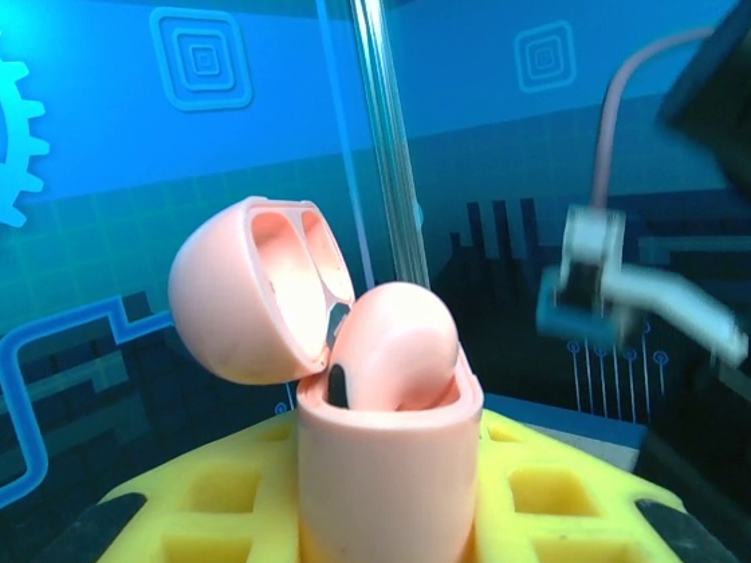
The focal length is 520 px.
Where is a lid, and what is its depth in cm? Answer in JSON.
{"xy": [242, 264], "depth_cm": 5.7}
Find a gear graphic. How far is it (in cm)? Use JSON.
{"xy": [10, 177], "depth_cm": 47.5}
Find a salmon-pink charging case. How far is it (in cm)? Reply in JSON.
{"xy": [378, 522], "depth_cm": 5.0}
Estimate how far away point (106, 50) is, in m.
0.536
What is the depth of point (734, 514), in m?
0.167
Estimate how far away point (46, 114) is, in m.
0.496
